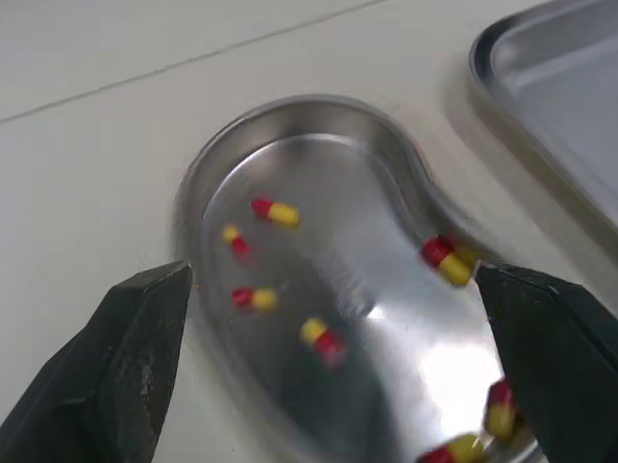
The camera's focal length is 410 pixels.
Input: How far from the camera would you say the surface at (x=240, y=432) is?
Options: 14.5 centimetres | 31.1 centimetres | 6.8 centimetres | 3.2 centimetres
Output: 14.5 centimetres
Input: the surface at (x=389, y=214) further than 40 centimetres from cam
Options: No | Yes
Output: No
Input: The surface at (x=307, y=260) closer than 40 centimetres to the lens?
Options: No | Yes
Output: Yes
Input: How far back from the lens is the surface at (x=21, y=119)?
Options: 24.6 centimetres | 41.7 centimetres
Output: 24.6 centimetres
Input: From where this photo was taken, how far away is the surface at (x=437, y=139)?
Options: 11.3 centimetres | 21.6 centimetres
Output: 21.6 centimetres
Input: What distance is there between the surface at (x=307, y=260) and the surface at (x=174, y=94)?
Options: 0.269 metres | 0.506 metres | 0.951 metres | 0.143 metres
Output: 0.143 metres
